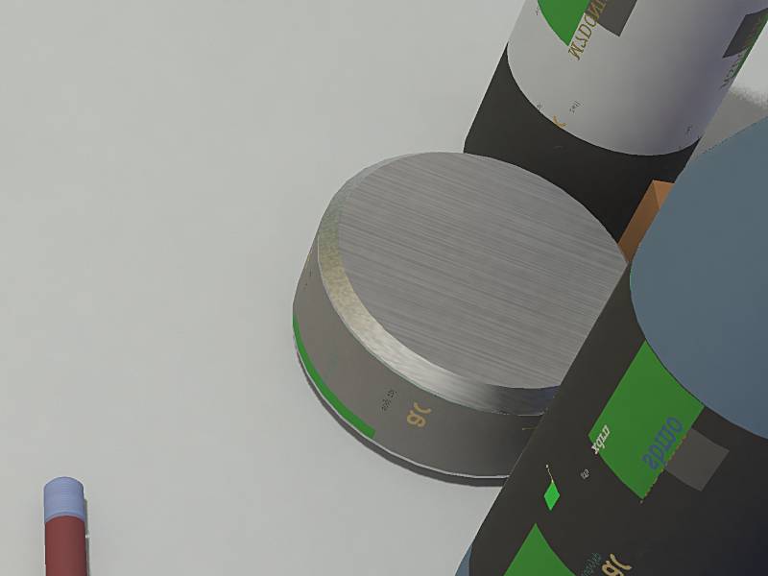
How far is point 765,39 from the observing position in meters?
0.606

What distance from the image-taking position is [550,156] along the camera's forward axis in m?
0.491

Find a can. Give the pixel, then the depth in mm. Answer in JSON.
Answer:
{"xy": [449, 305], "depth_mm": 436}

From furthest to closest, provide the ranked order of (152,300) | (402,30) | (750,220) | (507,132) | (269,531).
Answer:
(402,30) → (507,132) → (152,300) → (269,531) → (750,220)

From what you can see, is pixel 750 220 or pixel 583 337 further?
pixel 583 337

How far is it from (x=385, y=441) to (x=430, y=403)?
20 mm

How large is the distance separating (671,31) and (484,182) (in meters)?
0.061

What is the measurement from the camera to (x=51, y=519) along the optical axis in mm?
399

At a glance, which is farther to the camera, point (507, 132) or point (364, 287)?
point (507, 132)

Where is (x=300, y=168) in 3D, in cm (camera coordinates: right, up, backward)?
(-2.3, 3.3, -50.4)

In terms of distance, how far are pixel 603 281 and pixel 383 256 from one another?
58 millimetres

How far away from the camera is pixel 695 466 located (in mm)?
336

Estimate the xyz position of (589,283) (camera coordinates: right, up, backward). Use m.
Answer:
(0.051, 0.001, -0.455)

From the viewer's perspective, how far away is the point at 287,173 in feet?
1.645

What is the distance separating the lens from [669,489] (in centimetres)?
34.3

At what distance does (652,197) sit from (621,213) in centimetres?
2.7

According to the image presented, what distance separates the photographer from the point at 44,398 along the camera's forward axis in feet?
1.407

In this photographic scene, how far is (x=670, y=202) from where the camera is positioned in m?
0.331
